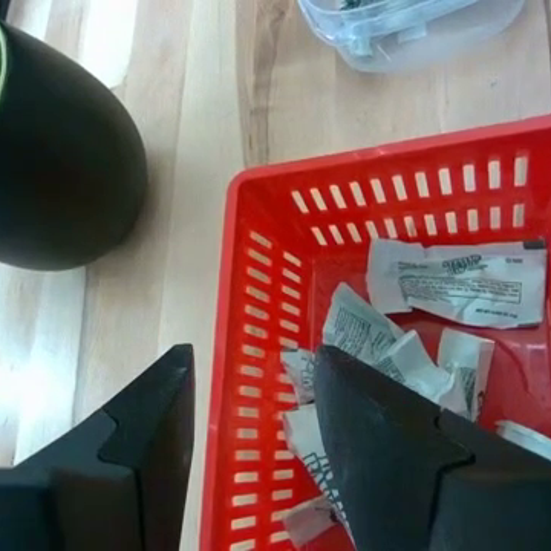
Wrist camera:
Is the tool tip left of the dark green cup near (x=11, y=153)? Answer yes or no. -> no
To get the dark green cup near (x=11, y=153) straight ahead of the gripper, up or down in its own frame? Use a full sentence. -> In the gripper's own frame, pointing straight at the dark green cup near (x=11, y=153) requires the gripper to move up.
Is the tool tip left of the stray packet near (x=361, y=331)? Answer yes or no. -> yes
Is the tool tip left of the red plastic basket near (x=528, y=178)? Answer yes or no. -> yes
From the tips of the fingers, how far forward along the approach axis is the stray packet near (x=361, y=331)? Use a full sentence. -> In the pointing direction, the distance still to close between the jaws and the stray packet near (x=361, y=331) is 6.7 centimeters.
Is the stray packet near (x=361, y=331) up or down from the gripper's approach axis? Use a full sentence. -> In gripper coordinates, the vertical direction toward the stray packet near (x=361, y=331) is down.
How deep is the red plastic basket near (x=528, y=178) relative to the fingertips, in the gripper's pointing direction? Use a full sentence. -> The forward offset of the red plastic basket near (x=528, y=178) from the gripper's fingertips along the gripper's pointing direction is 5.6 centimeters.
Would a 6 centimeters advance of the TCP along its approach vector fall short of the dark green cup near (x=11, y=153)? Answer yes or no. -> yes
